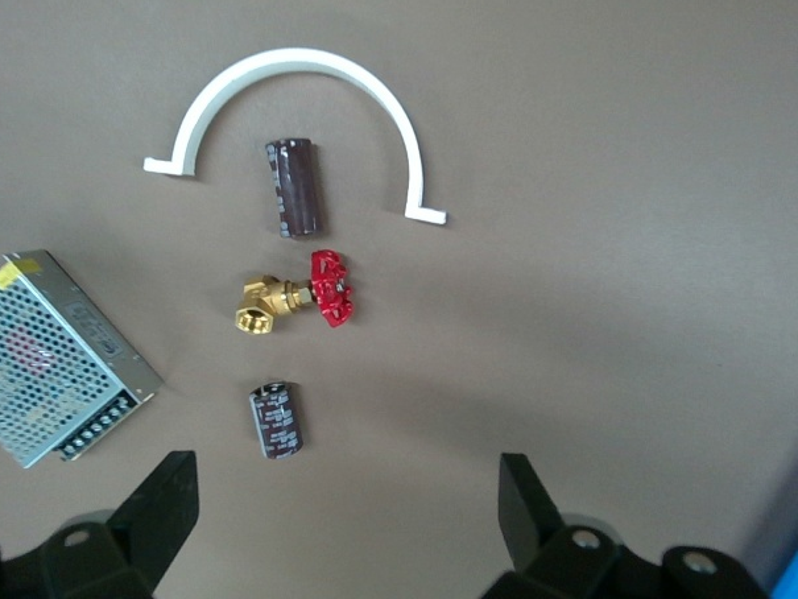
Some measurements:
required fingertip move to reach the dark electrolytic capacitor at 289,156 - left 4.8cm, then up 13.1cm, then forward 17.2cm
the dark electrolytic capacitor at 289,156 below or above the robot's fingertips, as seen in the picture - above
